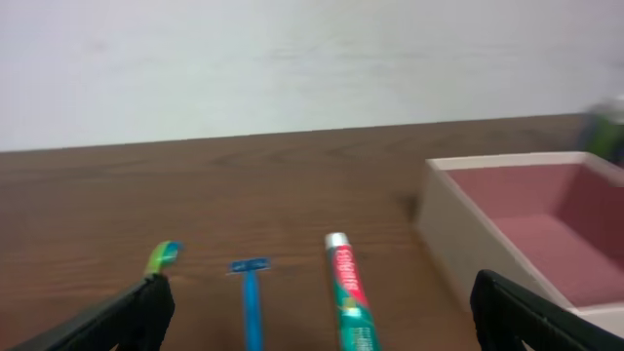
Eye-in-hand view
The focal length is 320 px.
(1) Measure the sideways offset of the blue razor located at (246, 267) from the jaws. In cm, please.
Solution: Left: 7.0 cm
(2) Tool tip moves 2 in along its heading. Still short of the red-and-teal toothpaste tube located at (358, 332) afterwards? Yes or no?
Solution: Yes
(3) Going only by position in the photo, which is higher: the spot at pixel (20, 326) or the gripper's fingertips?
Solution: The gripper's fingertips
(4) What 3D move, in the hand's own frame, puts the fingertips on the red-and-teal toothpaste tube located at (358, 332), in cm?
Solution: Right: 3.6 cm, down: 15.1 cm and forward: 10.0 cm
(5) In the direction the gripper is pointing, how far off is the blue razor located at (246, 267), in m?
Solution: ~0.181 m
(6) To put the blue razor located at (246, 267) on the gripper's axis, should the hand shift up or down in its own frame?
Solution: Down
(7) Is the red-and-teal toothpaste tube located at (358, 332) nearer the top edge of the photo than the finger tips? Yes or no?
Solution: No
